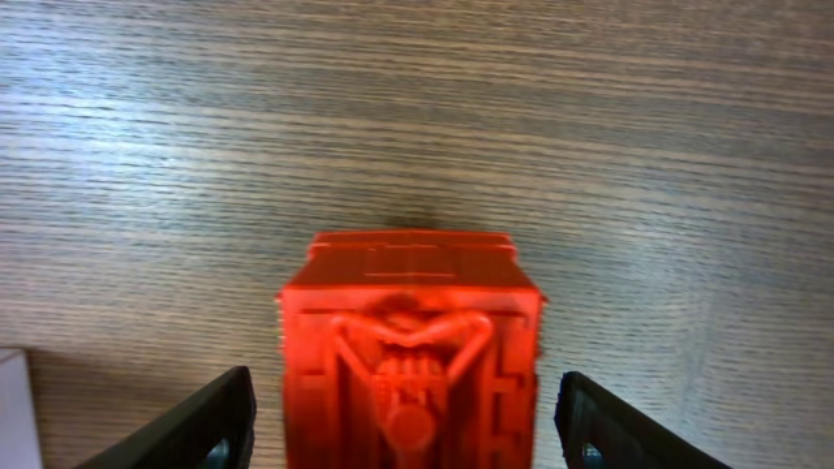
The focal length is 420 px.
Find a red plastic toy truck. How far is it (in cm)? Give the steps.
Pixel: (412, 301)
Opposite edges: (284, 349), (536, 349)
Size in the image = 536 - 284 = 252 px
Physical size ≈ 4.3 cm
Depth = focal length · physical size / size in the image = 420 · 4.3 / 252 = 7.2 cm
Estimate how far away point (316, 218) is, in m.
0.136
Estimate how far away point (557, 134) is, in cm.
13.2
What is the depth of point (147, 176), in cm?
13.3
